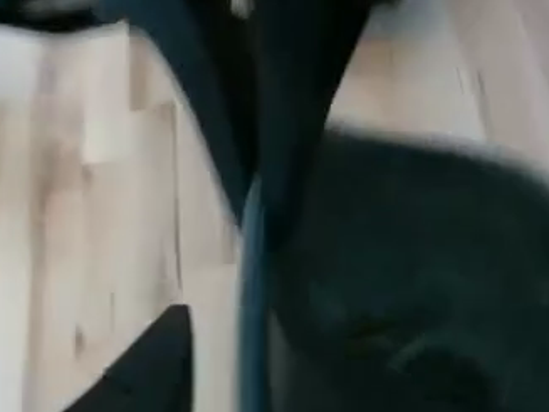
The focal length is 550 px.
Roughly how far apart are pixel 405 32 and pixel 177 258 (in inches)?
9.66

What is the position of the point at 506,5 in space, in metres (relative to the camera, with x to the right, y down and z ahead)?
(0.166, -0.145, 0.435)

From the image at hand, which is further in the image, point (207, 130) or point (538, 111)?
point (538, 111)

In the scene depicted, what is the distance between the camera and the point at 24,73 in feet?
1.696

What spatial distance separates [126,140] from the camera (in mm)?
458

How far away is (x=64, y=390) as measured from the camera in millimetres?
380

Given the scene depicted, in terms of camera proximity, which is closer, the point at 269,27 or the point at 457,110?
the point at 269,27

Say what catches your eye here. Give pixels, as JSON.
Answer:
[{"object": "hat", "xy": [250, 290]}]

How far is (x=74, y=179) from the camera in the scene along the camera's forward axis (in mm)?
453

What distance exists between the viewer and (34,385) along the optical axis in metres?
0.385

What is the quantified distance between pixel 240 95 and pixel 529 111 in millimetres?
304

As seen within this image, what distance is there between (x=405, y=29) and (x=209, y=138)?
337mm

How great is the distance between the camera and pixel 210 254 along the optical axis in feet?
1.316

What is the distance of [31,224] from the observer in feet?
1.457

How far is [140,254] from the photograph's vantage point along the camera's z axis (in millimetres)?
412

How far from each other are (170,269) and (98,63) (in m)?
0.225

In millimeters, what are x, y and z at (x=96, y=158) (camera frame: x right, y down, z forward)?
(-154, -41, 456)
